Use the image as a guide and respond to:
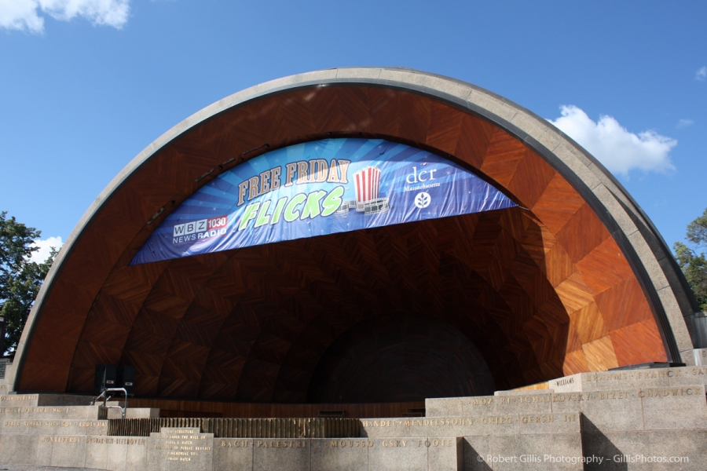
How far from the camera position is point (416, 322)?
78.8 feet

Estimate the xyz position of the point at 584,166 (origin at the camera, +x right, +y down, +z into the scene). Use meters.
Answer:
(5.00, -1.49, 13.31)

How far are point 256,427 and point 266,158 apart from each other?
9.26 m

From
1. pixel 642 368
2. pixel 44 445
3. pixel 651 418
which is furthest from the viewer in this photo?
pixel 44 445

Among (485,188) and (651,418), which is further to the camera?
(485,188)

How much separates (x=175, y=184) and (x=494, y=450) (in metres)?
13.2

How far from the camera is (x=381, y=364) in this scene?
2459 centimetres

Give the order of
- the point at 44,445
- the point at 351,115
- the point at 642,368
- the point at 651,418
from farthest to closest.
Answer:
the point at 351,115 > the point at 44,445 > the point at 642,368 > the point at 651,418

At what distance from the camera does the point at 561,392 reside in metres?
10.0

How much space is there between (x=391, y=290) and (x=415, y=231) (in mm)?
4791

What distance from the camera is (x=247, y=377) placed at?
23.8 metres

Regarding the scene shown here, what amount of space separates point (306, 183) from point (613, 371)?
389 inches

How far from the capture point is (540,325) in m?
17.0

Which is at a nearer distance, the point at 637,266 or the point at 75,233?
the point at 637,266

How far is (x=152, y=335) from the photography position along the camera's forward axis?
2095 cm

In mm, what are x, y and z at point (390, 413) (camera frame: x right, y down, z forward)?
(1428, 6812, 23516)

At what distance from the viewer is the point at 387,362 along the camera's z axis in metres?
24.4

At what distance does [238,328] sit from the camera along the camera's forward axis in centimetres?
2284

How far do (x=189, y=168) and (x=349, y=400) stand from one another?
1169 cm

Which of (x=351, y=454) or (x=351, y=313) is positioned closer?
(x=351, y=454)

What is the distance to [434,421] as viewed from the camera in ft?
34.6

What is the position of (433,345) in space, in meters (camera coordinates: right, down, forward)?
(3.06, 4.24, 23.59)

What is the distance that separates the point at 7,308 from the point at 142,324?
13171mm
